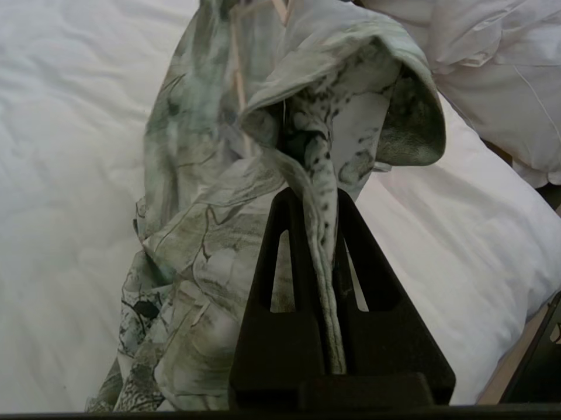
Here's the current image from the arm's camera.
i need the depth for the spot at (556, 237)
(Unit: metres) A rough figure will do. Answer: 0.51 metres
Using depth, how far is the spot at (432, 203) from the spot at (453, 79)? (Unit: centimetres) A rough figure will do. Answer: 67 centimetres
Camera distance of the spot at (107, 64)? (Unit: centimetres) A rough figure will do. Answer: 44 centimetres
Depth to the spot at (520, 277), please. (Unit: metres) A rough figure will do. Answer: 0.46 metres
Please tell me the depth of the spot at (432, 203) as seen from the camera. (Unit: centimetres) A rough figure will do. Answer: 47 centimetres
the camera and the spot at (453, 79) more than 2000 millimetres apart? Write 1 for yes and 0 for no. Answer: 0
